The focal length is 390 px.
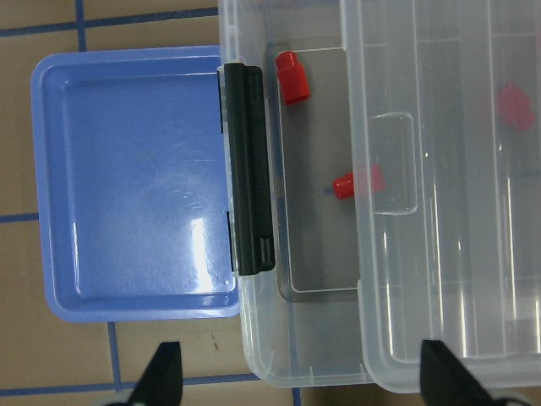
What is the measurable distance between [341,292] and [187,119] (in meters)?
0.30

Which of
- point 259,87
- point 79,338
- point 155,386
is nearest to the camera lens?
point 155,386

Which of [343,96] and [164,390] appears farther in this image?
[343,96]

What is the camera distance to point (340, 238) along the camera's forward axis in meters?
0.50

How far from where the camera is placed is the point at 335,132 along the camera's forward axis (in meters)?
0.49

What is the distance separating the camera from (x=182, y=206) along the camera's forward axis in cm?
50.7

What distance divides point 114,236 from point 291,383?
30.5cm

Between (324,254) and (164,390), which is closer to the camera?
(164,390)

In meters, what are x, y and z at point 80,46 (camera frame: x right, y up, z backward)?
(-0.249, 0.201, -0.503)

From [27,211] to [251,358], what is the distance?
37.5cm

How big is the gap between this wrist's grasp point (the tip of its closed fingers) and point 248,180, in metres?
0.19

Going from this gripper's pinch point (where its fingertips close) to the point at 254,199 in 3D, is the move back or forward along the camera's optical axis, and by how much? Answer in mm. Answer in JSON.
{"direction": "forward", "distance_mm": 171}

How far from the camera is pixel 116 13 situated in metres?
0.50

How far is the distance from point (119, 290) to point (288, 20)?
40.9 centimetres

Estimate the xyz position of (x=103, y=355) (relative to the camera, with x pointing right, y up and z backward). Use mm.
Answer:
(-229, -206, -524)

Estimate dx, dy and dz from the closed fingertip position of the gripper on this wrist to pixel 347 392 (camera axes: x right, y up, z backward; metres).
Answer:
(0.085, -0.192, -0.357)

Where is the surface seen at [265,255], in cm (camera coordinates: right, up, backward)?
(-0.8, -4.5, -33.5)

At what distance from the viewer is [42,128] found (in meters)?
0.49

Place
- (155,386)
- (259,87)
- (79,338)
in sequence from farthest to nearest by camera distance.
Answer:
(79,338), (259,87), (155,386)

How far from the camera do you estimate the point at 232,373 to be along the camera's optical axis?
0.52m

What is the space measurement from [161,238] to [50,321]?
0.19m

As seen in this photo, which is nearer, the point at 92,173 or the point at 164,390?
the point at 164,390

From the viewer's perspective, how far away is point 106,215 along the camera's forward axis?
0.51m

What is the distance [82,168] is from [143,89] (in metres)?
0.13

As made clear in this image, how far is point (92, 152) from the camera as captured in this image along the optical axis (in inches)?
19.95

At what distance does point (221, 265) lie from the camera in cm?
51.1

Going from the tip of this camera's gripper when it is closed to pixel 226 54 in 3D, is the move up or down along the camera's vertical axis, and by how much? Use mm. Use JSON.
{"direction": "up", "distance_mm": 183}
